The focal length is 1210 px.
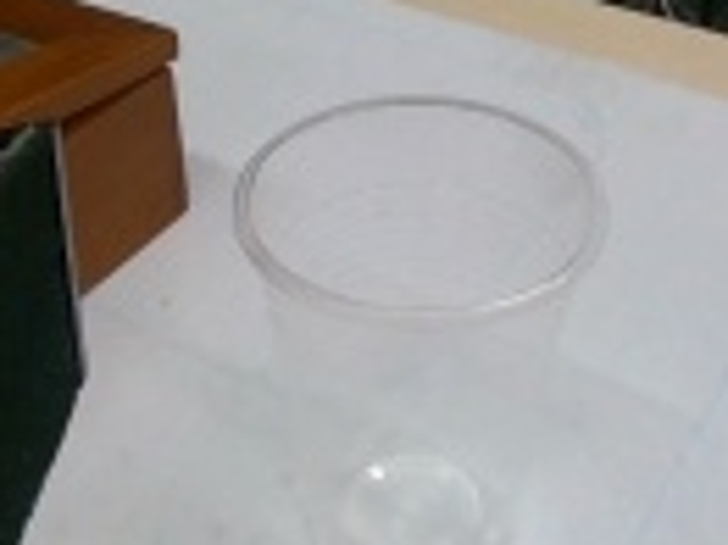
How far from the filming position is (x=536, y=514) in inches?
11.36

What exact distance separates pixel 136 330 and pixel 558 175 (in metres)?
0.15

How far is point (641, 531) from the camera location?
0.28 m

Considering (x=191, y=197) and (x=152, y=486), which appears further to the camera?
(x=191, y=197)

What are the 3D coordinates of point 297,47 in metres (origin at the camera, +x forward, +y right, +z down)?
(0.462, -0.025, -0.086)

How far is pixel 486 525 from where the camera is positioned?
259 mm

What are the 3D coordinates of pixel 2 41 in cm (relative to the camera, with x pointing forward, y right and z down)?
(35.9, -10.7, -6.8)

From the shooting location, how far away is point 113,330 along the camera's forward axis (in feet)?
1.11

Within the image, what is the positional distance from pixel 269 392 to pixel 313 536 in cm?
5.4

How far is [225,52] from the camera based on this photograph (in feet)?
1.51

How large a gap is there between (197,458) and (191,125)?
0.503ft

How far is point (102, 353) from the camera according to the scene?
1.094 ft

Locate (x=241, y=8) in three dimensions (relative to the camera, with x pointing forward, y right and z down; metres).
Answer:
(0.487, -0.049, -0.106)

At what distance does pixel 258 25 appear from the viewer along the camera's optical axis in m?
0.48

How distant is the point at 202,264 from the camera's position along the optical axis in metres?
0.36

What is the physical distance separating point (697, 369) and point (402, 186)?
113 millimetres

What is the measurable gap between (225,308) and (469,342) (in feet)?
0.49

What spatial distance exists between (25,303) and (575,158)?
0.517 ft

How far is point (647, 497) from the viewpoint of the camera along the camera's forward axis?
0.29 metres
